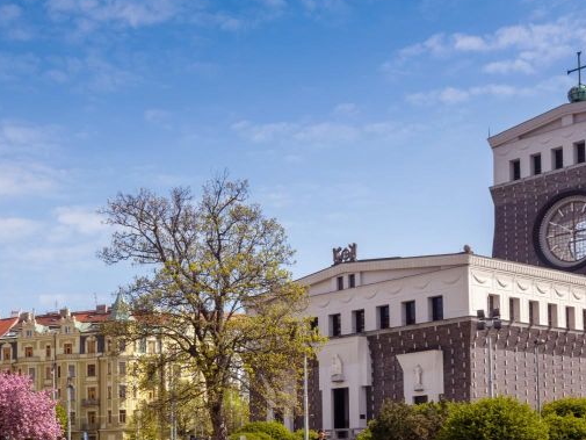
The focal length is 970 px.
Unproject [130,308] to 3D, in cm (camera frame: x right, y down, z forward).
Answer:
(-512, 278, 3023)

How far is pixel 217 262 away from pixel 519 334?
4160 centimetres

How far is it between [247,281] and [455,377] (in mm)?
37552

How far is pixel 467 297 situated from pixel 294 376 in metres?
35.2

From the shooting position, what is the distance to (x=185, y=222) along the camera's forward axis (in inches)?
1217

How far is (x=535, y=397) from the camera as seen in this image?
6721 cm

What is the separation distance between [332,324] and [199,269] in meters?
45.7

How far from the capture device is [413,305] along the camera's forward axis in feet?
224

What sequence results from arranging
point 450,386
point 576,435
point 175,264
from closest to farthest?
point 175,264 < point 576,435 < point 450,386

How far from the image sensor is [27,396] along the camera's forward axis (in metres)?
64.9

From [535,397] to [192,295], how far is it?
1720 inches

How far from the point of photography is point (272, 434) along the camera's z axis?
219 feet

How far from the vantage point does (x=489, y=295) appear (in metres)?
65.9

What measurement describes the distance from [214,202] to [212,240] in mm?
1304

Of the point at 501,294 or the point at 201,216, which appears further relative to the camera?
the point at 501,294

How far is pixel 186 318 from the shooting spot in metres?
30.0

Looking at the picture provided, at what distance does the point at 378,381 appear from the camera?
69.9m

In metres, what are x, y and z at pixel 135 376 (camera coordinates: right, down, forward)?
(-5.14, 5.10, 31.15)

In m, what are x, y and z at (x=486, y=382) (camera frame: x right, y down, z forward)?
(12.84, 10.79, 64.31)

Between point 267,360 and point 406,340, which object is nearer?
point 267,360

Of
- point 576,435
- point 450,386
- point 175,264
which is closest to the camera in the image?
point 175,264

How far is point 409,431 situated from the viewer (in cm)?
4372

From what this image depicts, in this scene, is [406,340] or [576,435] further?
[406,340]
